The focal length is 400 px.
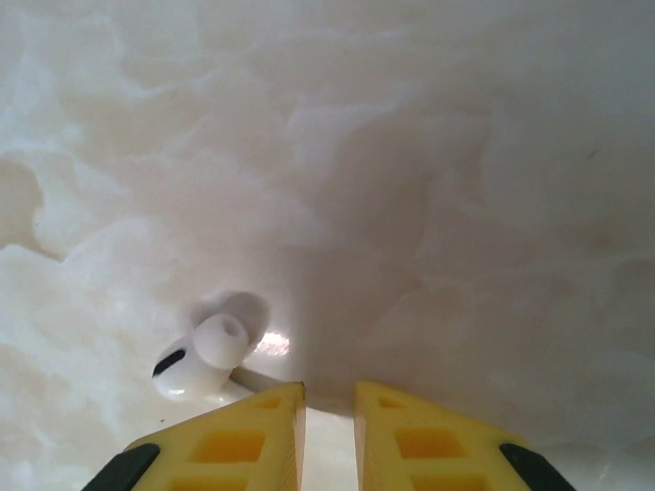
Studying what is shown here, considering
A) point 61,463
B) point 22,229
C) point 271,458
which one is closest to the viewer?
point 271,458

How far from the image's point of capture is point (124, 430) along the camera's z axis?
11.8 cm

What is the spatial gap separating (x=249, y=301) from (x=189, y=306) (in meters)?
0.017

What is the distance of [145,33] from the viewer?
84 millimetres

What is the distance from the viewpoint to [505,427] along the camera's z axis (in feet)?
0.276

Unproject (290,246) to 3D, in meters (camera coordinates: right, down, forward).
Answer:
(-0.008, -0.001, 0.087)

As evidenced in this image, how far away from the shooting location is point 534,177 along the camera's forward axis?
7.0 centimetres

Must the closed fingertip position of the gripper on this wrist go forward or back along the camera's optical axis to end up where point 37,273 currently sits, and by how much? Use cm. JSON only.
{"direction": "forward", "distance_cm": 1.8}

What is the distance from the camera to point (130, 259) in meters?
0.100

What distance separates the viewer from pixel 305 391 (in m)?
0.096

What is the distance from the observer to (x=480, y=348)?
0.081 metres

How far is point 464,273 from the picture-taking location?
7.8 cm

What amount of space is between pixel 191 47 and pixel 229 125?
0.056 ft

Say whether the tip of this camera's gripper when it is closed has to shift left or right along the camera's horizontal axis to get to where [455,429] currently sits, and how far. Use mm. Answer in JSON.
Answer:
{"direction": "right", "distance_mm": 21}

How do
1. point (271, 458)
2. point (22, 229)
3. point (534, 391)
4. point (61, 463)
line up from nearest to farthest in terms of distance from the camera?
1. point (271, 458)
2. point (534, 391)
3. point (22, 229)
4. point (61, 463)

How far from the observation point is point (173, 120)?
0.285 feet

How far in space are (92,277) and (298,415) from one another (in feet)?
0.220

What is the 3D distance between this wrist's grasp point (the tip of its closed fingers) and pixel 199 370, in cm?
3.3

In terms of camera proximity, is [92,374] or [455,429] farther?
[92,374]

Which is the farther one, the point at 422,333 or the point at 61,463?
the point at 61,463

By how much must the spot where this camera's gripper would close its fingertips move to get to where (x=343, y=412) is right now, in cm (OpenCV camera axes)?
(0.3, 0.3, 0.1)

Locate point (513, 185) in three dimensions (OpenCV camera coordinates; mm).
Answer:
(33, -11, 72)

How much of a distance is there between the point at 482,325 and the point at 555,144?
0.118 feet

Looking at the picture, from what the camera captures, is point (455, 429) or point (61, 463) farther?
point (61, 463)

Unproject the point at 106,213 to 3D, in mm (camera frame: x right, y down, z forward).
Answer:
(-54, -9, 99)
